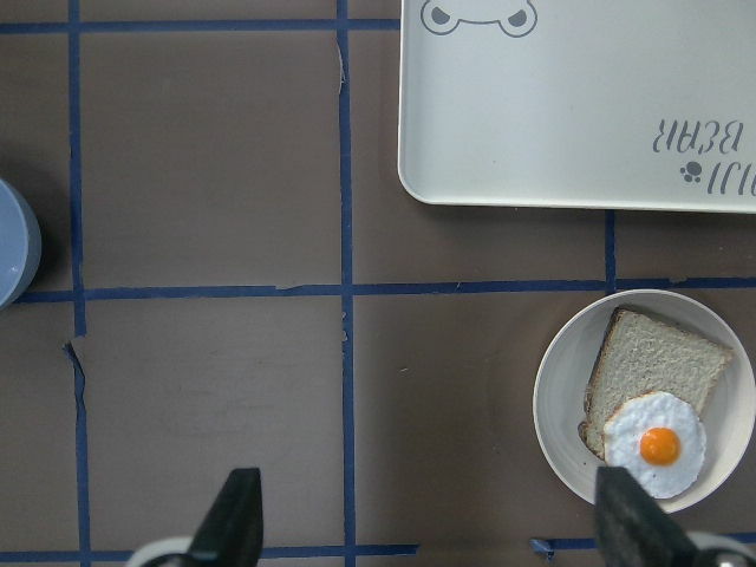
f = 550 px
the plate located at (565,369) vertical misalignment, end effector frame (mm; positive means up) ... -53
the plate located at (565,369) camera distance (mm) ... 493
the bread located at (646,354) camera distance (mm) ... 478
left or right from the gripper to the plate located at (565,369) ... right
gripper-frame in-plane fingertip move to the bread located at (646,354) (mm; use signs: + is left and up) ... -220, -37
